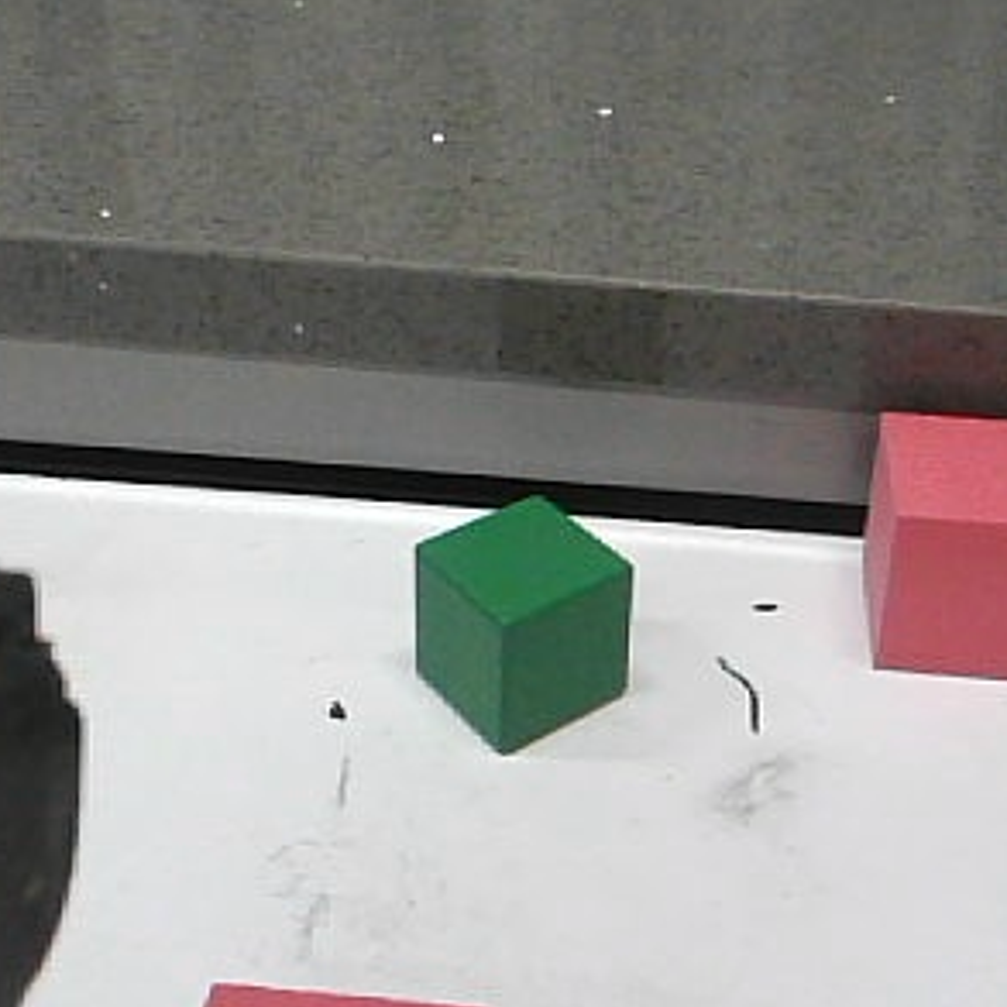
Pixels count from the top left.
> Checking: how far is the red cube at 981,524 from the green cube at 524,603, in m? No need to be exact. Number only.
0.14
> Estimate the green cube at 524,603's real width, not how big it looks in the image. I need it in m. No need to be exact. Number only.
0.07
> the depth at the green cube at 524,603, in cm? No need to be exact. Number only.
48
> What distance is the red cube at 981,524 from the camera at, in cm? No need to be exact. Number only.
51
